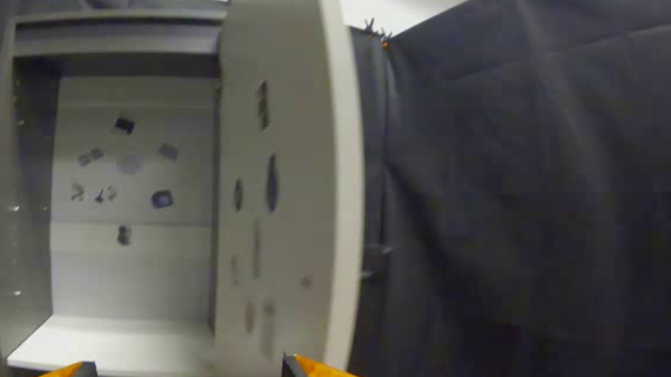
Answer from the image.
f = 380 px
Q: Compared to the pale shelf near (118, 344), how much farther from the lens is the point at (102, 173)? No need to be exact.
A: roughly 16cm
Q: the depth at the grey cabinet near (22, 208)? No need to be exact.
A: roughly 48cm
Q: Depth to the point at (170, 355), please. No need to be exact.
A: roughly 54cm
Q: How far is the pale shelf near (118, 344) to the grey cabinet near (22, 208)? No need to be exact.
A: roughly 33cm
